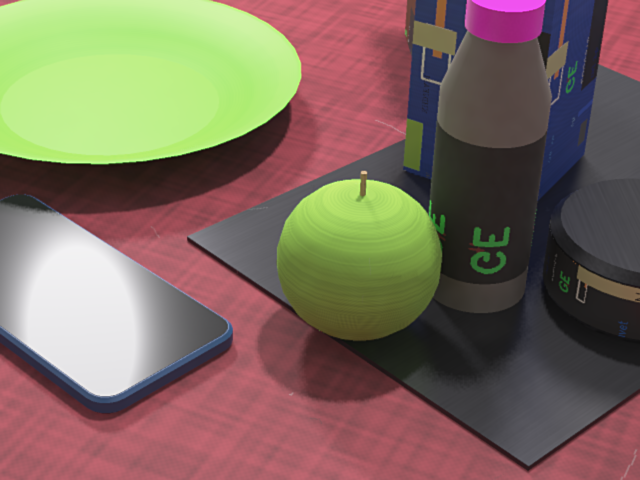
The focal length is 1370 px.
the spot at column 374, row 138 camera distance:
0.718 m.
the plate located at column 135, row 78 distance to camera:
0.758 m.
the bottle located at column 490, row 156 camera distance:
0.545 m.
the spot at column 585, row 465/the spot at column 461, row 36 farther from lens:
The spot at column 461, row 36.
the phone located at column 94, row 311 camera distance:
0.570 m.
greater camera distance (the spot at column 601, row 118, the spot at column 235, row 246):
The spot at column 601, row 118.
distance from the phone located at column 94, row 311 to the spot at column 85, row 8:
0.283 m.
